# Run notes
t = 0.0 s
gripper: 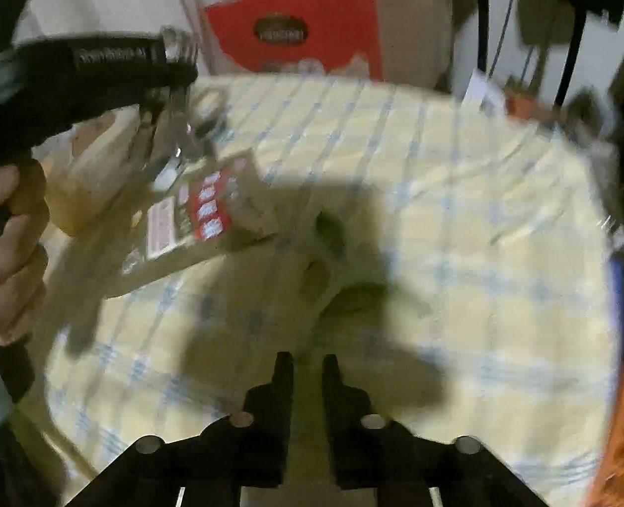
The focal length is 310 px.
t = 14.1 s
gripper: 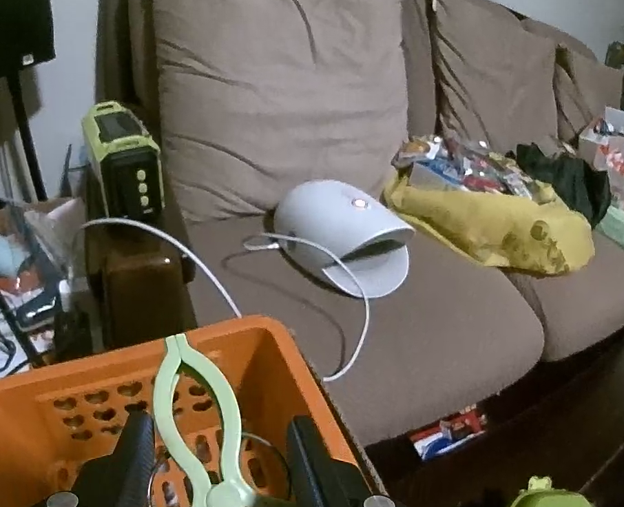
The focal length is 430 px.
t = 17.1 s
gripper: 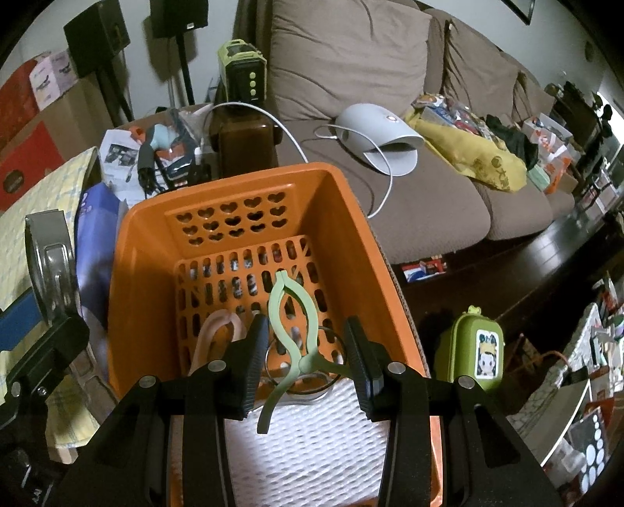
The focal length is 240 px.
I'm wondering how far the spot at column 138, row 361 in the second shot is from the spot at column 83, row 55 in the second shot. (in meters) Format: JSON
{"answer_m": 0.867}

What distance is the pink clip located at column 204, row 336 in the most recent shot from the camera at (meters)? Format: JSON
{"answer_m": 0.205}

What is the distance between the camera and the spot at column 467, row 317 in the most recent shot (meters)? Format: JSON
{"answer_m": 0.565}

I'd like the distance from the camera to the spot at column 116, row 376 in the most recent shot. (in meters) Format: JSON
{"answer_m": 0.125}

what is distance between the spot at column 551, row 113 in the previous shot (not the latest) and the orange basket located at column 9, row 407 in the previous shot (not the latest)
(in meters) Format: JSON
{"answer_m": 1.423}

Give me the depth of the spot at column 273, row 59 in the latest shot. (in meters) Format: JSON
{"answer_m": 0.473}

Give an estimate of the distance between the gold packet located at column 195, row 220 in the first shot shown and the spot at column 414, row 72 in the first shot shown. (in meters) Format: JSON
{"answer_m": 0.529}

